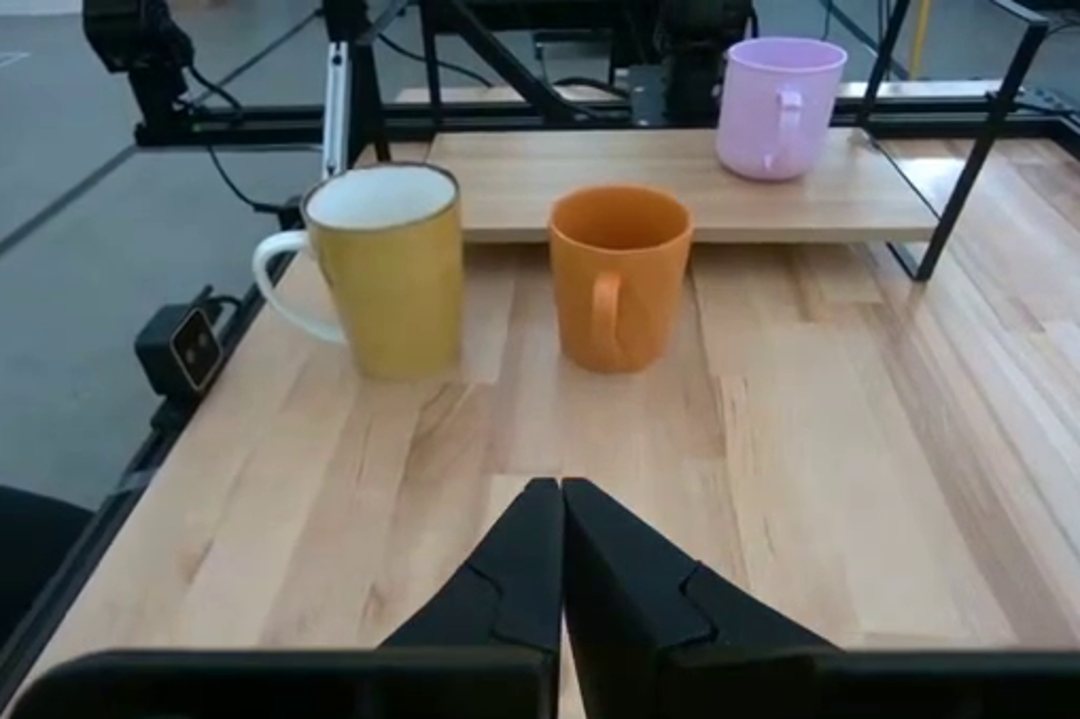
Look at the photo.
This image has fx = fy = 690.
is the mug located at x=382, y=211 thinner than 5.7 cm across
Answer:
nope
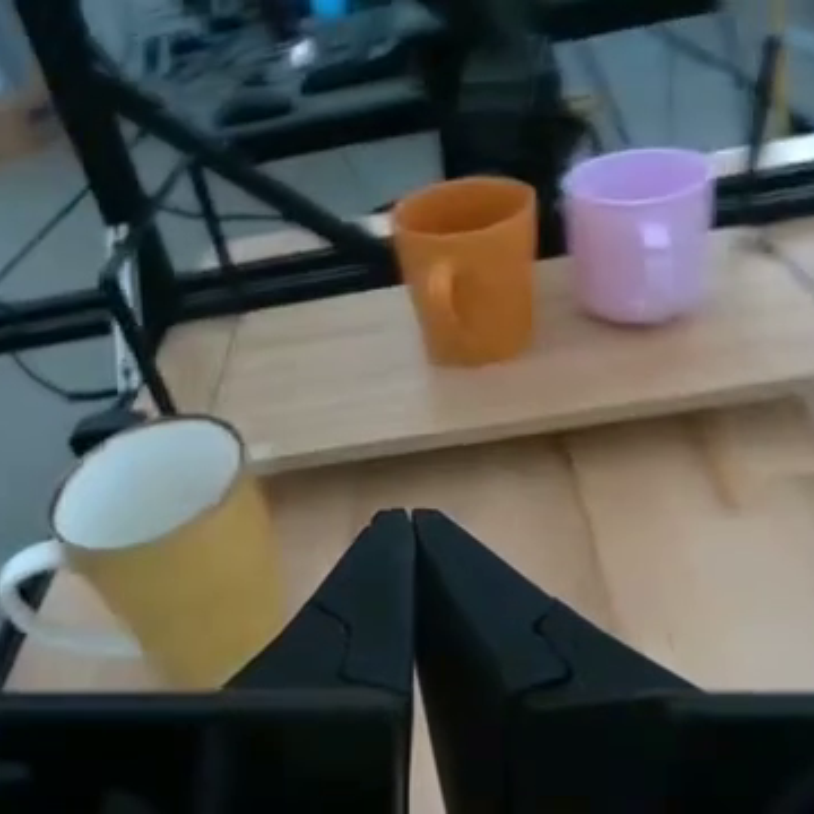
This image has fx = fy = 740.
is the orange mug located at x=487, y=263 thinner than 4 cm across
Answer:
nope
